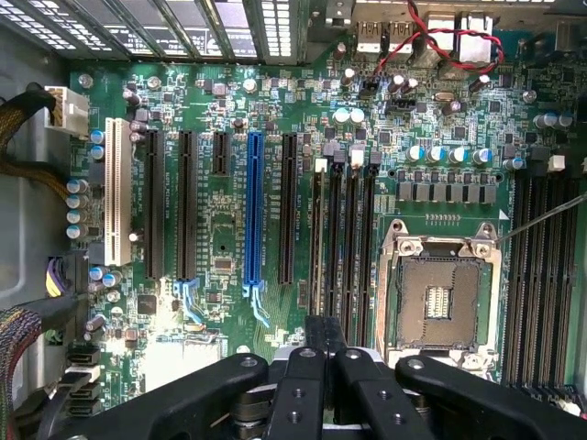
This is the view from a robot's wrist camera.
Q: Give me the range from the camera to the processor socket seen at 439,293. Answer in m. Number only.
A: 0.22
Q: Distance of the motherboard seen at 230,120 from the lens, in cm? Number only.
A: 22
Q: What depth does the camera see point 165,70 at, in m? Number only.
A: 0.22
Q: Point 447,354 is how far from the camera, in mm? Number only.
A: 224
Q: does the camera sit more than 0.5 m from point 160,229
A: No.
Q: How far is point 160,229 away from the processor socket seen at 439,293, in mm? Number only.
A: 175
